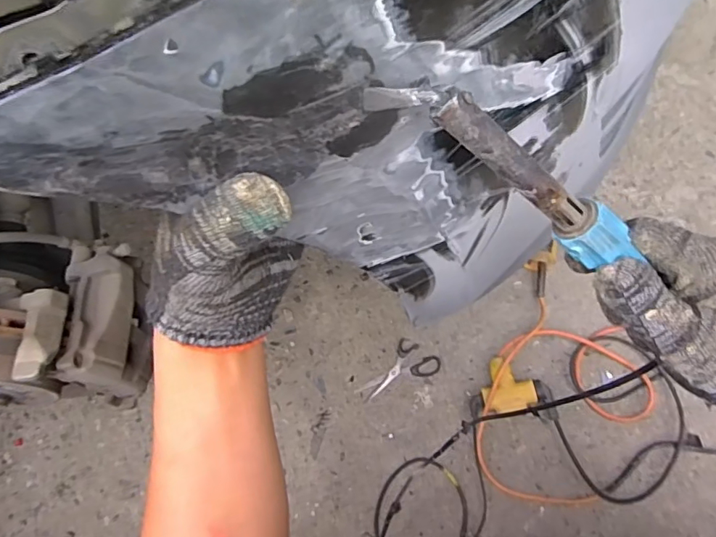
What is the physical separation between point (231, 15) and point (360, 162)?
8.4 cm

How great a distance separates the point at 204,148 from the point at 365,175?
7.6 centimetres

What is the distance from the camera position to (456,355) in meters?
0.825

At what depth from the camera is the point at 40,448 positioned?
30.35 inches

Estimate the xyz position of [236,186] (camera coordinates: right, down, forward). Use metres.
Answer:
(-0.048, -0.032, 0.192)

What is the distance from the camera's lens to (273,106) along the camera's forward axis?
0.581 ft

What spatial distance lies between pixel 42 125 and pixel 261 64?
0.235 feet

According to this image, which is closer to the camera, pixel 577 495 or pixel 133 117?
pixel 133 117

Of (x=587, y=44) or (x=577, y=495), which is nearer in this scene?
(x=587, y=44)

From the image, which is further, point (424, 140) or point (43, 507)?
point (43, 507)

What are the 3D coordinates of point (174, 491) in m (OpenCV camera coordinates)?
(-0.101, 0.122, 0.270)

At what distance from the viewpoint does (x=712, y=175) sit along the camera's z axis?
36.56 inches

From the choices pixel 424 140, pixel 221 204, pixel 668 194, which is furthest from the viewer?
pixel 668 194

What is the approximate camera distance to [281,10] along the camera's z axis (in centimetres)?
15.9

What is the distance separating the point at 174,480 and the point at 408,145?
0.711ft

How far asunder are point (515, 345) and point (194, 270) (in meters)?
0.688

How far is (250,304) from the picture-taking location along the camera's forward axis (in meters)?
0.255

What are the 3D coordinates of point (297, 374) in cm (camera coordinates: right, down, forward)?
(-10.3, 17.8, 83.3)

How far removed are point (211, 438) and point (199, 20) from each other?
0.209 metres

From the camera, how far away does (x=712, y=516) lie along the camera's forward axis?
698mm

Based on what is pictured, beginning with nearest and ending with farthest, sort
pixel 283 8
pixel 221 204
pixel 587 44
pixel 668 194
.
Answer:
pixel 283 8 → pixel 221 204 → pixel 587 44 → pixel 668 194

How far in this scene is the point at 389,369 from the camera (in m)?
0.828

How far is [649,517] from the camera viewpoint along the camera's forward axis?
71.1cm
